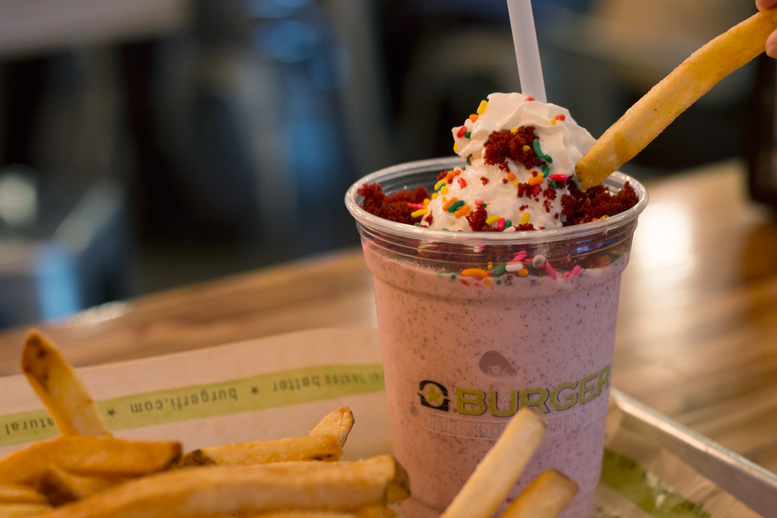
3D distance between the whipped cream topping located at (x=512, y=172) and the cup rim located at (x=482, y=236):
38 mm.
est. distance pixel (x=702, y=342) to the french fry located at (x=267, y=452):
230 mm.
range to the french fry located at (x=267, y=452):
320 mm.
